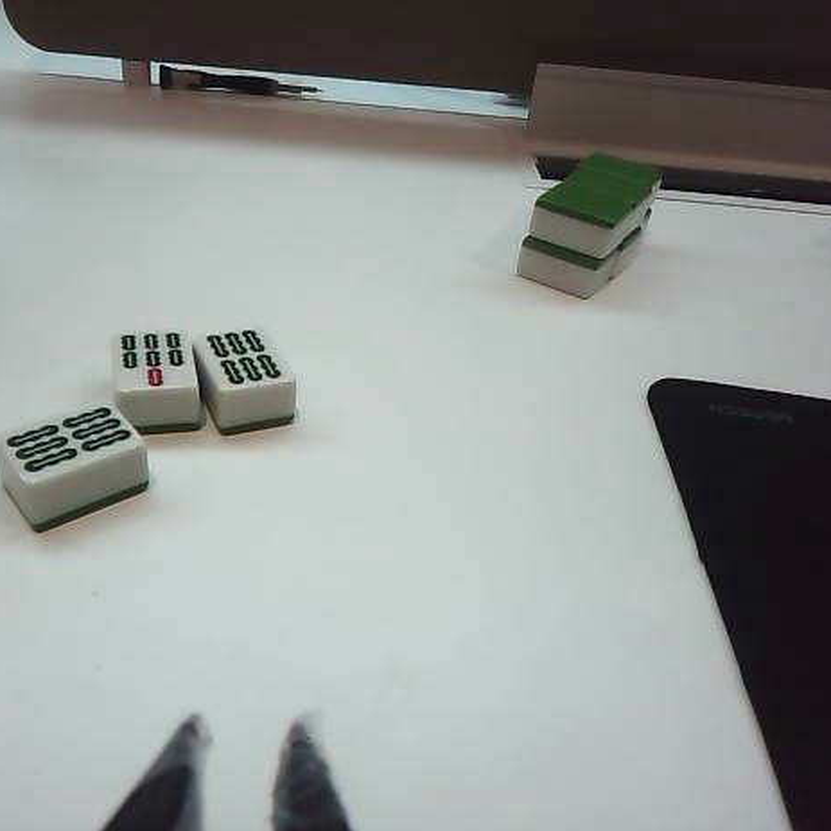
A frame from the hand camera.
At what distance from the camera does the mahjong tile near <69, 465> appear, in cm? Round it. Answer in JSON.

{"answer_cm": 27}

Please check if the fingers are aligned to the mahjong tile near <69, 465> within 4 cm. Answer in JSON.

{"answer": false}

